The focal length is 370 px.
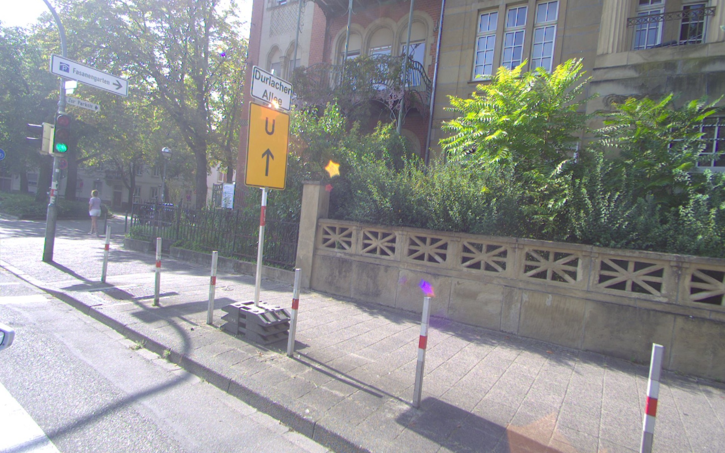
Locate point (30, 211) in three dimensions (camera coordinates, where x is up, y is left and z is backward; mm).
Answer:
(1282, 18079, -20192)

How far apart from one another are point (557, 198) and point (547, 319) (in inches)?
66.4

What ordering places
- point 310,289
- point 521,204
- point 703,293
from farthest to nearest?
point 310,289, point 521,204, point 703,293

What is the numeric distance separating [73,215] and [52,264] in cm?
1970

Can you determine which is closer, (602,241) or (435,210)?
(602,241)

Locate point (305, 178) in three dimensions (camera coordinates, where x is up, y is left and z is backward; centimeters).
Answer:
(114, 119, -758)

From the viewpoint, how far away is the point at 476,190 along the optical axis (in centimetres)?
575

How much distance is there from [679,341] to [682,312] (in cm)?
34

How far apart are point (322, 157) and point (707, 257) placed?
6116 millimetres

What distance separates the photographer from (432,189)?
6.47 meters

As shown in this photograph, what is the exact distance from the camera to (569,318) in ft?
16.7

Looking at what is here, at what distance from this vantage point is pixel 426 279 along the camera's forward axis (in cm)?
614

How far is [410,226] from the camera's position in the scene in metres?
6.39

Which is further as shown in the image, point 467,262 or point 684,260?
point 467,262

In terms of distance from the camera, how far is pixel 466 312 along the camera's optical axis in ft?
18.9

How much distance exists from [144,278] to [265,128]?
4.64 metres

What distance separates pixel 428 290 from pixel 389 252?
0.94m

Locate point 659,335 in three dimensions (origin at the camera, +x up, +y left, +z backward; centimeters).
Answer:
(-118, -366, -462)

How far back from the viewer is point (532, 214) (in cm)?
564

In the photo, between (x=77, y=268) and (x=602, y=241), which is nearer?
(x=602, y=241)

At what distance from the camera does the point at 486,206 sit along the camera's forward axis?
5639 mm

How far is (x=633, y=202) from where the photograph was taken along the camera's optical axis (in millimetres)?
5301

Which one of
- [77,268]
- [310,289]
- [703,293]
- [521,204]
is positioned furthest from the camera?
[77,268]
